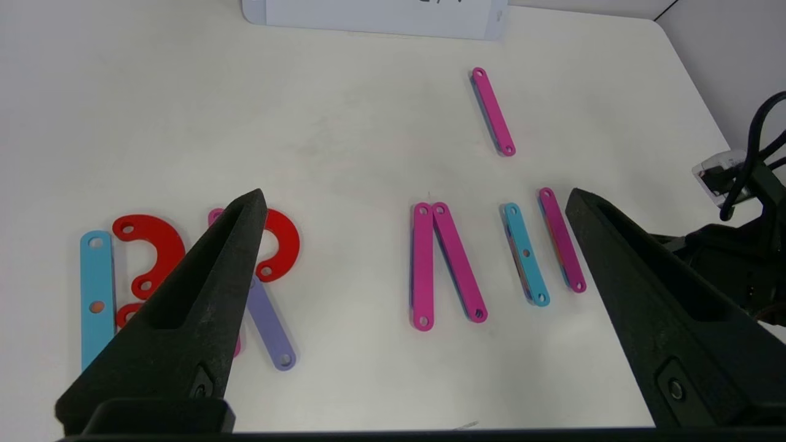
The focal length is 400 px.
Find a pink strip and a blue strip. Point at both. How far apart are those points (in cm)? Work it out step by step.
Pink strip: at (555, 221), depth ~ 46.6 cm
Blue strip: at (533, 283), depth ~ 42.3 cm
Offset in the image plane ~ 7.7 cm
Depth offset = 46.6 - 42.3 = 4.3 cm
Distance = sqrt(offset in the image plane**2 + depth offset**2) = sqrt(7.7**2 + 4.3**2) = 8.8 cm
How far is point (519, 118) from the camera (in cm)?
52.2
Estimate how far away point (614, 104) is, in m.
0.600
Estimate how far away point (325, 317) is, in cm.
35.1
